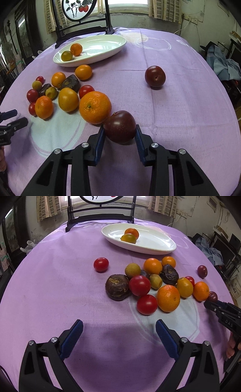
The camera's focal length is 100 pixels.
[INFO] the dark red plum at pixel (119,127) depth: 96 mm
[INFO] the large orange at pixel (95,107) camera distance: 112 mm
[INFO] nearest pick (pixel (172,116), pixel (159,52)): Pixel (172,116)
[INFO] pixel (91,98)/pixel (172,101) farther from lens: Pixel (172,101)
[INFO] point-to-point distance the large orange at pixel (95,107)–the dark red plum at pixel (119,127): 39 mm
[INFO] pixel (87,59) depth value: 197 mm
